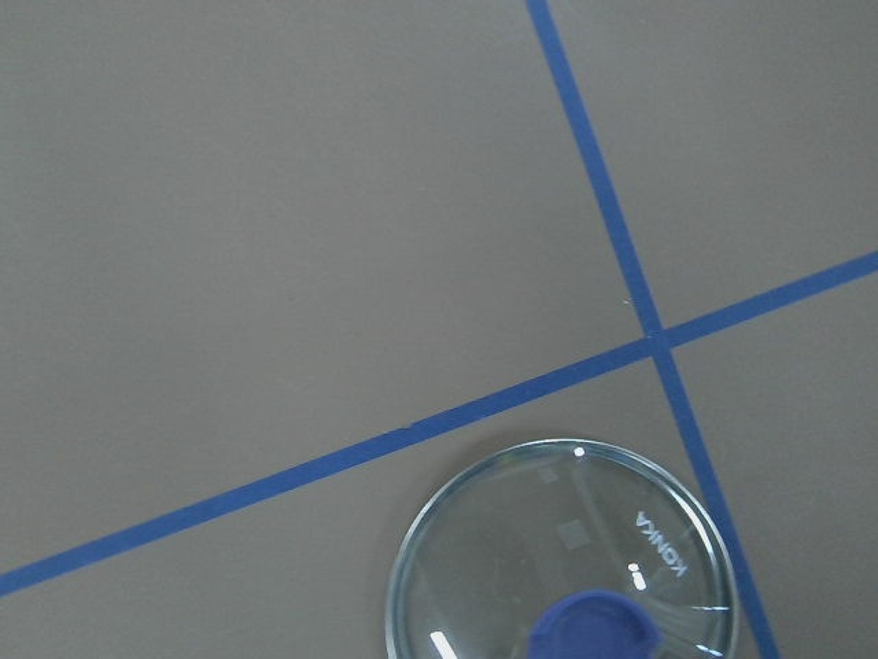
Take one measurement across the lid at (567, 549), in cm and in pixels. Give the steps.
Actual size ≈ 16.4 cm
Edges: (401, 549), (725, 549)
Apparent size = 725 - 401 = 324 px
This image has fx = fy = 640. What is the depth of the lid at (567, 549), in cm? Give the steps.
Distance from the camera = focal length · actual size / apparent size = 640 · 16.4 / 324 = 32.4 cm
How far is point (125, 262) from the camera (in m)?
0.305
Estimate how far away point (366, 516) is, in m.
0.314
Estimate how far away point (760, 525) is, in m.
0.326
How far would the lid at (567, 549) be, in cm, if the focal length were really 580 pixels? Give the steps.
Distance from the camera = focal length · actual size / apparent size = 580 · 16.4 / 324 = 29.4 cm
